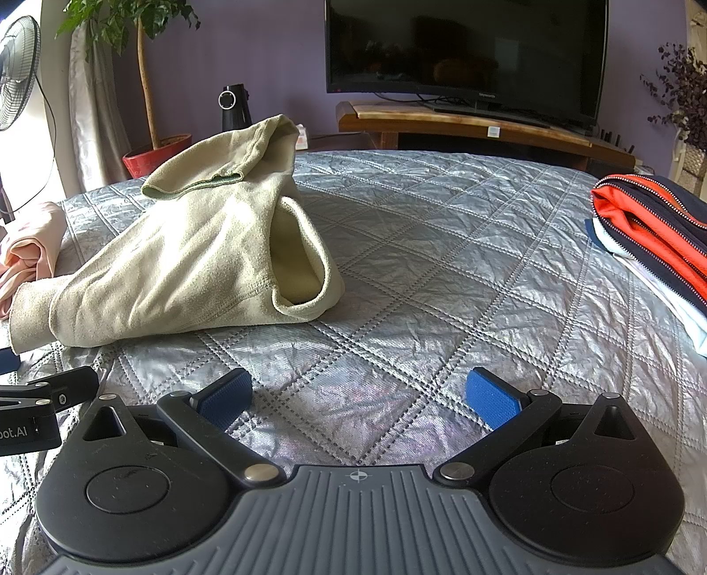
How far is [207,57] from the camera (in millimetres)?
859

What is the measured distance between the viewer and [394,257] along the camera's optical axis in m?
0.216

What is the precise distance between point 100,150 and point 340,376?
1124mm

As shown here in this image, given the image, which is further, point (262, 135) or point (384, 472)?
point (262, 135)

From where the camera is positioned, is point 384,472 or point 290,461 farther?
point 290,461

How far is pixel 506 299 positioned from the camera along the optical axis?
0.602ft

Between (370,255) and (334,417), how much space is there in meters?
0.121

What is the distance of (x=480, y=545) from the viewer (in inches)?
1.39

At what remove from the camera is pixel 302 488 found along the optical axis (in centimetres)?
4.9

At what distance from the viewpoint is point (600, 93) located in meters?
0.761

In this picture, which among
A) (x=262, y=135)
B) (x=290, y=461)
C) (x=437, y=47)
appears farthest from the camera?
(x=437, y=47)

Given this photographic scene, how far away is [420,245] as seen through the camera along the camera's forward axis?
22.9 cm

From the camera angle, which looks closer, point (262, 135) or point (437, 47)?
point (262, 135)

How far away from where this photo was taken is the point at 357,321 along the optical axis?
0.559 feet

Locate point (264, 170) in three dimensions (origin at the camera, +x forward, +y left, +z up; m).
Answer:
(0.201, 0.063, 0.086)

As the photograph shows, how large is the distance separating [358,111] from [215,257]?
0.796 meters

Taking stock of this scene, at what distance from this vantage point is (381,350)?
0.155 m

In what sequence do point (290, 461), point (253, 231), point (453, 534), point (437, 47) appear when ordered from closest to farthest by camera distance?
point (453, 534) < point (290, 461) < point (253, 231) < point (437, 47)

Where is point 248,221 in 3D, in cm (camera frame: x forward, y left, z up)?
(14.8, 5.3, 3.7)

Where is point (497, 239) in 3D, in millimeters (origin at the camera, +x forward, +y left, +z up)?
(238, -107, 48)

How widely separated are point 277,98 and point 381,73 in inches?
17.03

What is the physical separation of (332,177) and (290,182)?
0.169m

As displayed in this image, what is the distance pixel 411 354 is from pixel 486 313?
2.14 inches
